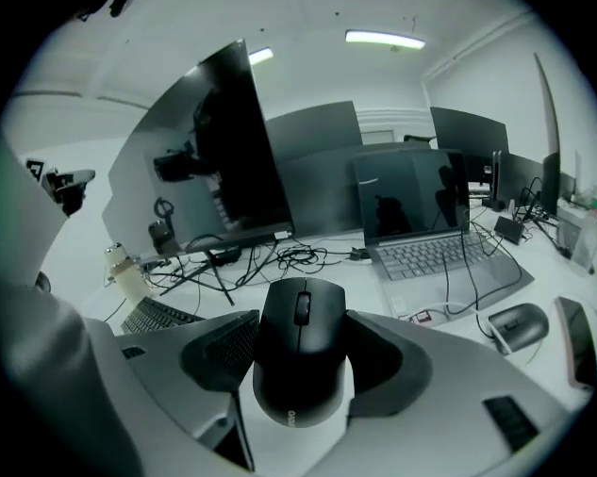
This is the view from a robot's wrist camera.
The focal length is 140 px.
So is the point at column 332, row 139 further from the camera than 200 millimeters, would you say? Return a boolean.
true
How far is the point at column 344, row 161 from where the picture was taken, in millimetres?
373
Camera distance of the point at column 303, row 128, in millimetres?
475
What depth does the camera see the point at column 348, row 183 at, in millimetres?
398
